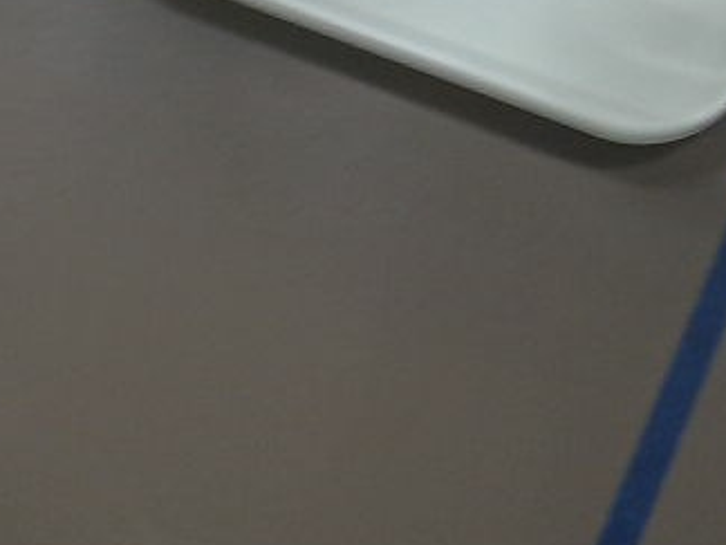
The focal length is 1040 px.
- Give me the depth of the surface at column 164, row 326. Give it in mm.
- Approx. 316 mm
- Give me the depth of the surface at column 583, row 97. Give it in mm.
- Approx. 320 mm
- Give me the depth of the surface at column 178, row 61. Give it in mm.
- Approx. 346 mm
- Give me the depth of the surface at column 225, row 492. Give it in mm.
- Approx. 298 mm
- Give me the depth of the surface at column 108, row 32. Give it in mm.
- Approx. 354 mm
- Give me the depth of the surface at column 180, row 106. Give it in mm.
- Approx. 340 mm
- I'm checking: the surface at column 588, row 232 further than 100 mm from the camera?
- Yep
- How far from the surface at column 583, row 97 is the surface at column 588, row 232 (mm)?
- Approx. 43 mm
